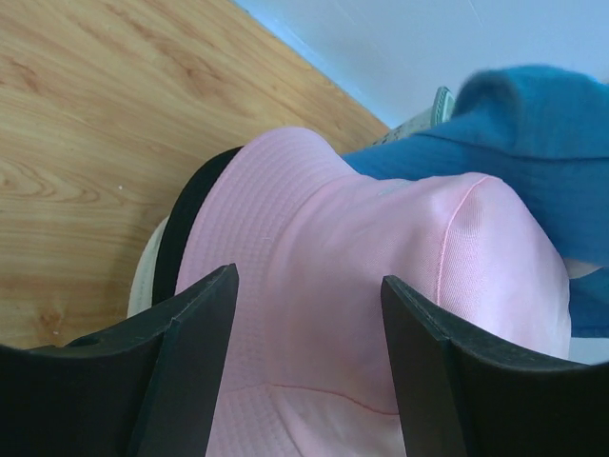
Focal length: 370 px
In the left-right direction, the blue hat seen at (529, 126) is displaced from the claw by 11.1 centimeters right.
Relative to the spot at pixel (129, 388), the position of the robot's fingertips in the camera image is higher.
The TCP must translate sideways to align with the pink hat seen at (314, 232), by 0.2 centimeters right.
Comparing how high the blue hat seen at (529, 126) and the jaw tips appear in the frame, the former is higher.
